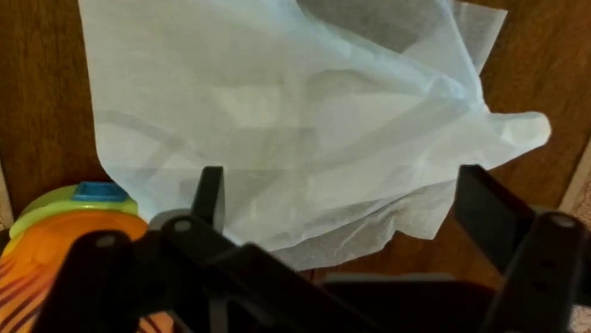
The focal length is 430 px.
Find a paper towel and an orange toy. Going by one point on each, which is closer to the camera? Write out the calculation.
Paper towel: at (258, 85), depth ≈ 19.6 cm
Orange toy: at (48, 244), depth ≈ 17.5 cm
Depths: 17.5 < 19.6
Closer to the camera: orange toy
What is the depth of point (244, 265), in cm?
9.1
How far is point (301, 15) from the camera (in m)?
0.18
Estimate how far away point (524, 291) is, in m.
0.08
